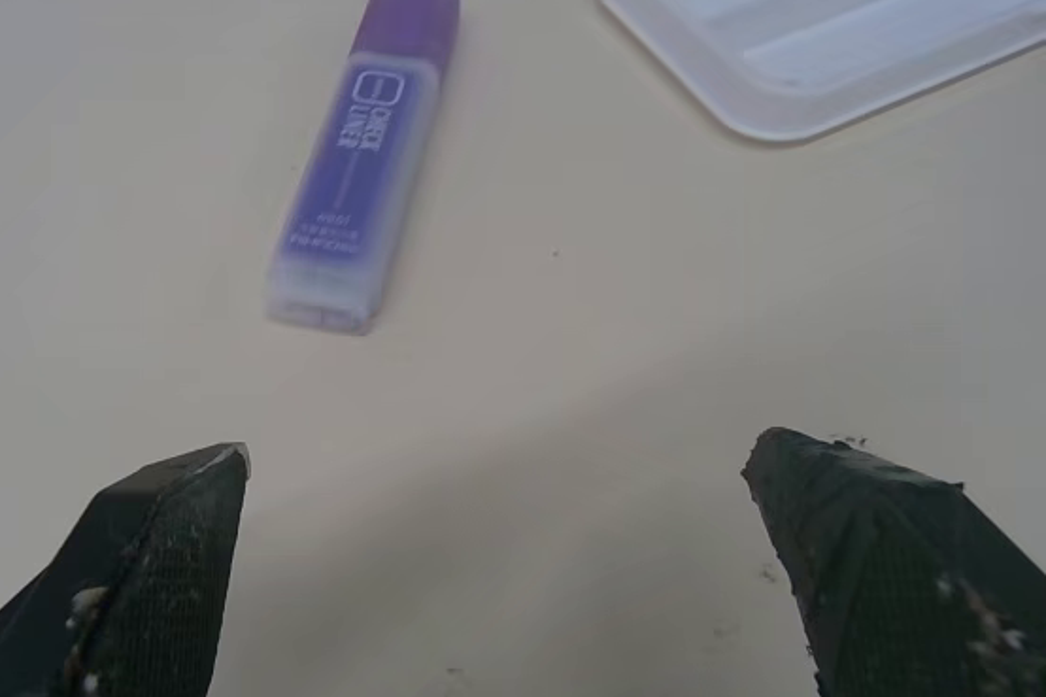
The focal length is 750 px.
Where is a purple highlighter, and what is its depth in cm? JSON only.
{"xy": [331, 265], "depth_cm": 16.2}
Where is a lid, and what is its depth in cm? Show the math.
Pixel: (410, 19)
Endpoints: (366, 6), (456, 29)
Span in pixels = sqrt((456 - 366)^2 + (29 - 6)^2) = 93 px
True span ≈ 2.6 cm
Depth = focal length * true span / span in pixels = 750 * 2.6 / 93 = 21.0 cm
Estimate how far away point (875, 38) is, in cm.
22.3
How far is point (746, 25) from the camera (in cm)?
22.5
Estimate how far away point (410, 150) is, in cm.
18.4
